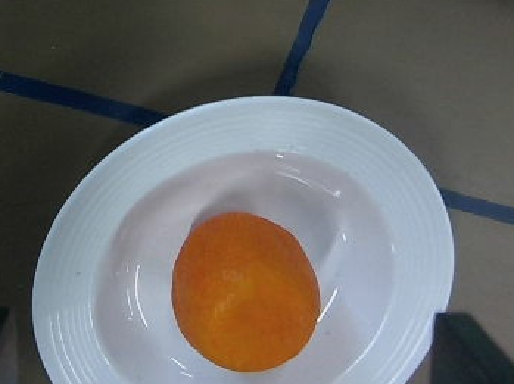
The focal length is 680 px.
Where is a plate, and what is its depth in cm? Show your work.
Location: (301, 162)
Edge pixels: (37, 272), (451, 272)
Apparent size = 451 − 37 = 414 px
Physical size ≈ 22.0 cm
Distance from the camera = focal length × physical size ÷ apparent size = 680 × 22.0 ÷ 414 = 36.1 cm
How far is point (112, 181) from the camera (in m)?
0.328
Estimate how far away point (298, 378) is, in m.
0.399
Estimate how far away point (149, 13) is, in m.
0.334
